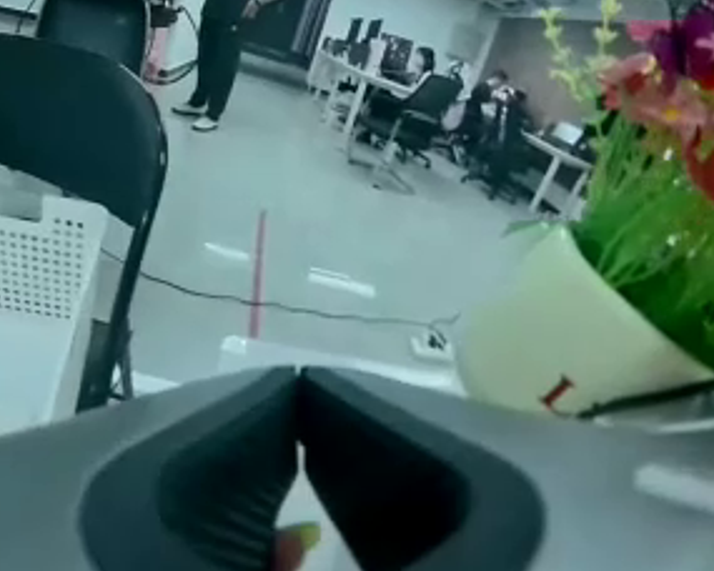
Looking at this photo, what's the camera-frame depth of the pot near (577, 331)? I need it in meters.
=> Roughly 0.146 m.
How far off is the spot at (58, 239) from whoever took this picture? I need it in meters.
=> Roughly 0.390 m from the viewpoint.
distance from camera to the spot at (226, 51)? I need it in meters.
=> Its depth is about 2.179 m.
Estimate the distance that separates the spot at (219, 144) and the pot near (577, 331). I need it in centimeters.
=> I'd say 261.2 cm.
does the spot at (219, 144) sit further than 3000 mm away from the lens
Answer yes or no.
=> No.
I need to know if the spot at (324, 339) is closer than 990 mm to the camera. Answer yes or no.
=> No.
